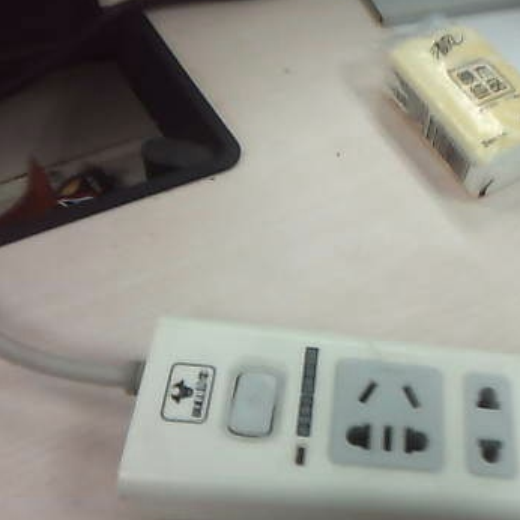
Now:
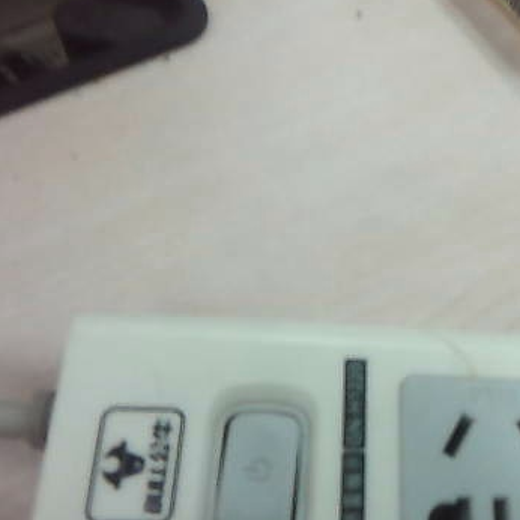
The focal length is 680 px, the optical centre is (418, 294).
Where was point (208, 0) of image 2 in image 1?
[241, 142]
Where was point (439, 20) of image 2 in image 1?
[390, 159]
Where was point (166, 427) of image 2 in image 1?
[205, 374]
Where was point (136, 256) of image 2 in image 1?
[185, 296]
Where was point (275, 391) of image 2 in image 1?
[266, 361]
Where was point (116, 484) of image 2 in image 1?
[177, 401]
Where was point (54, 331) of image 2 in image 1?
[134, 337]
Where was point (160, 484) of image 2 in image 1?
[200, 403]
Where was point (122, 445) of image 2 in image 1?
[181, 382]
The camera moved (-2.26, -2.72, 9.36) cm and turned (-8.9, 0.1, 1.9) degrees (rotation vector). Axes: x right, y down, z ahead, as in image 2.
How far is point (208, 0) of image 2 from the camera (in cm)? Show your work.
Same point in image 1: (241, 142)
Lens distortion: small
With the camera's turn undone = (241, 142) rotated by (8.9, -0.1, -1.9) degrees = (224, 32)
Parallax in y = 32 − 0 = 32 px
Pixels from centre = 32 − 294 = -262 px
Depth = (focal length × move down − pixels from centre × move ahead) / parallax = (680 × (-2.72) − (-262) × 9.36) / 32 = (-1849.6 − (-2452.32)) / 32 = 602.72 / 32 = 18.8 cm
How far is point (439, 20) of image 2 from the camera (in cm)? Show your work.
Same point in image 1: (390, 159)
Lens distortion: small
With the camera's turn undone = (390, 159) rotated by (8.9, -0.1, -1.9) degrees = (381, 46)
Parallax in x = 381 − 439 = -58 px
Pixels from centre = 381 − 418 = -37 px
Depth = (focal length × move right − pixels from centre × move ahead) / parallax = (680 × (-2.26) − (-37) × 9.36) / (-58) = (-1536.8 − (-346.32)) / (-58) = -1190.48 / (-58) = 20.5 cm
